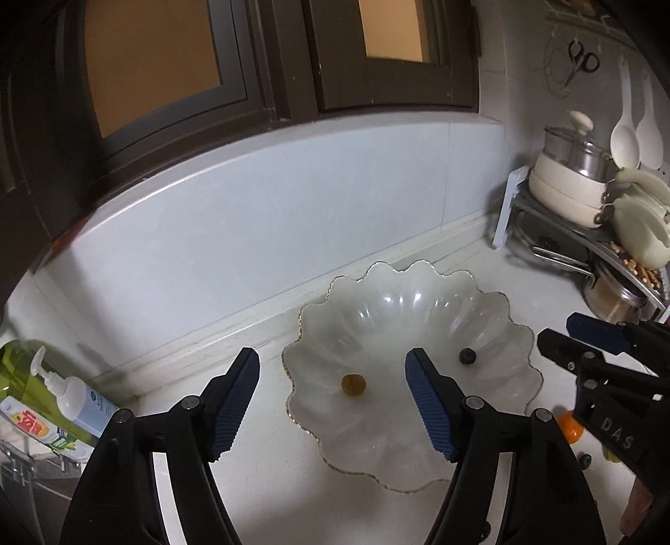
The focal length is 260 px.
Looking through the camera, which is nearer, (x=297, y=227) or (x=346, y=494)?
(x=346, y=494)

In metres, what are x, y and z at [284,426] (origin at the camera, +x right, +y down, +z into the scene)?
(-0.054, 0.164, 0.263)

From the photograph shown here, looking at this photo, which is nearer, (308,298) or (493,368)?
(493,368)

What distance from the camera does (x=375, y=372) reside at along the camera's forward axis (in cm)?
29.6

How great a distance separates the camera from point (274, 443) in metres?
0.248

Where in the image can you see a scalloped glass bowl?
[494, 318]

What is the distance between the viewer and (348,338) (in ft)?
1.052

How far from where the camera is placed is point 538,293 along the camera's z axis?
0.350 m

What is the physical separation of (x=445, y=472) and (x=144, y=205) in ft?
1.200

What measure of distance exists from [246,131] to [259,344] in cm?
28.6

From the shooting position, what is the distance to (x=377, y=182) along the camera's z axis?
0.305 m

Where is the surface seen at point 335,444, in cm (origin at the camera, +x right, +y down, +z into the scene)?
(0.3, 14.7, 20.5)

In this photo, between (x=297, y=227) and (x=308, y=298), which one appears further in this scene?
(x=308, y=298)

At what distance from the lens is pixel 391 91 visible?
0.292 m

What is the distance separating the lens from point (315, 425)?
0.216 meters

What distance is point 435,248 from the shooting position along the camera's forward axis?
41.8cm

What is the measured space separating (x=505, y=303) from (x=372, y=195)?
0.717 ft

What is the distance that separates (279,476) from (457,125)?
20.21 inches
